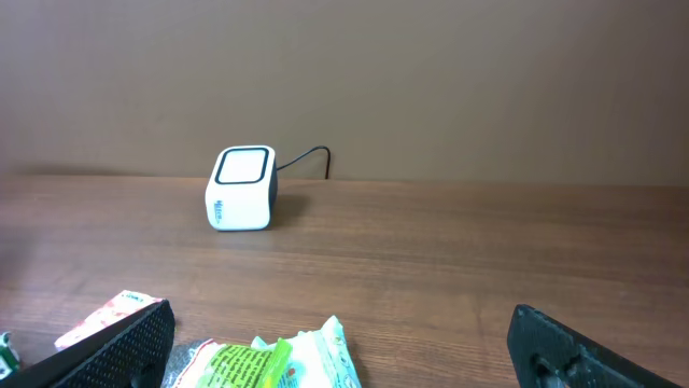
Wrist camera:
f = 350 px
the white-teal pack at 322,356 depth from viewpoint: 26.5 centimeters.
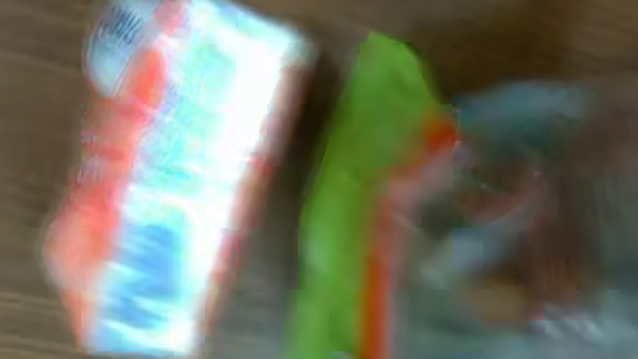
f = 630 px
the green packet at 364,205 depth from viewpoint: 17.4 centimeters.
